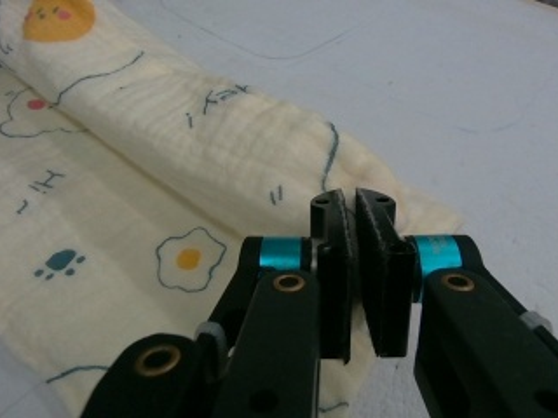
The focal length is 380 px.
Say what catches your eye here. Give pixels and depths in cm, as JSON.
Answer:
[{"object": "folded cloth", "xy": [115, 218], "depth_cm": 16.9}]

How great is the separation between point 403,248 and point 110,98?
0.146 metres

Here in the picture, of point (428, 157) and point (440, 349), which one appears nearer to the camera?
point (440, 349)

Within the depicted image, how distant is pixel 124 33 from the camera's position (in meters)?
0.181

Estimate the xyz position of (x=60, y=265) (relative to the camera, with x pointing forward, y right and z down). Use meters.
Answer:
(0.155, -0.085, 0.022)

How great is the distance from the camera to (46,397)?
0.125 metres

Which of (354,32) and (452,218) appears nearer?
(452,218)

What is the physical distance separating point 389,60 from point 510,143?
98mm

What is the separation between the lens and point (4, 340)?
137 mm

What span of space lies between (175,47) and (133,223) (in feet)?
0.478

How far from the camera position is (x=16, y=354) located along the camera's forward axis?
134 mm

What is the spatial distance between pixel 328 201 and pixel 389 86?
16.5 centimetres

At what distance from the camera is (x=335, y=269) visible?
0.078 meters

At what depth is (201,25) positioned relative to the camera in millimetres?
277

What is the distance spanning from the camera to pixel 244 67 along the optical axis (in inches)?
9.56

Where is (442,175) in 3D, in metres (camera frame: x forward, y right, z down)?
(0.183, 0.082, -0.017)

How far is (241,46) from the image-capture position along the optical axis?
0.259 metres

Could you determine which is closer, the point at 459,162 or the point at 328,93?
the point at 459,162
